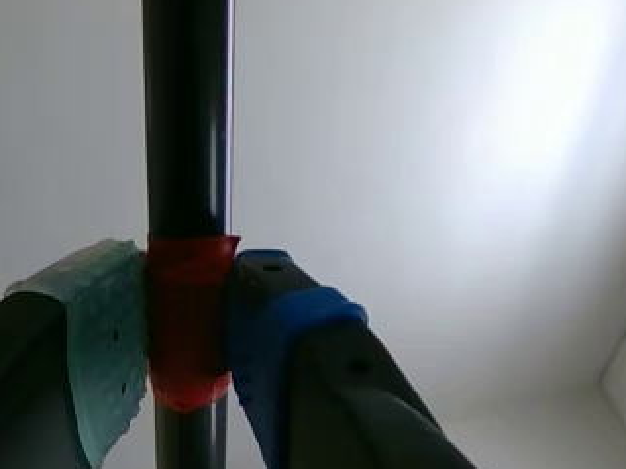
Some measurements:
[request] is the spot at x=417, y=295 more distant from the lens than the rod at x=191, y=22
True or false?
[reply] true
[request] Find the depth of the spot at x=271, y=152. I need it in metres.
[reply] 1.693 m
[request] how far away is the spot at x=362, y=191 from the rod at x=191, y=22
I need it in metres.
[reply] 1.773 m
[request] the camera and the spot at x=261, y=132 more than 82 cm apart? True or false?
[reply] true
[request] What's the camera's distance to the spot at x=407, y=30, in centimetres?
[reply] 157.9 cm
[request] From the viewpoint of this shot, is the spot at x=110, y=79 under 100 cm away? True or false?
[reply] false
